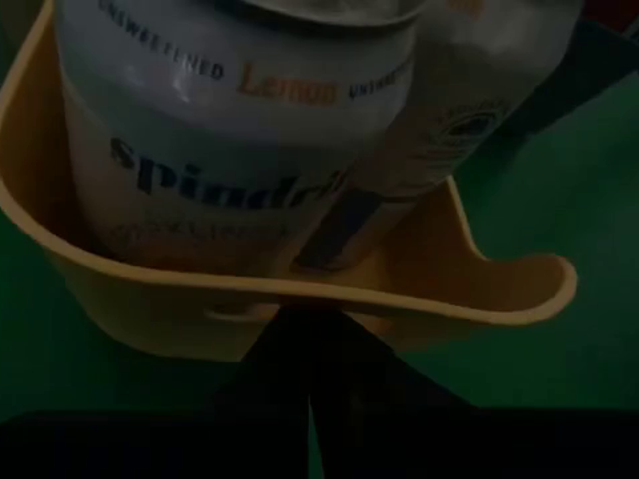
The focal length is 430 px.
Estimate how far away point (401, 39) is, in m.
0.08
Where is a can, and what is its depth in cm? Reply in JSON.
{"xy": [234, 97], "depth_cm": 7.1}
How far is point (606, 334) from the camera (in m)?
0.22
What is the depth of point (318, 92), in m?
0.07
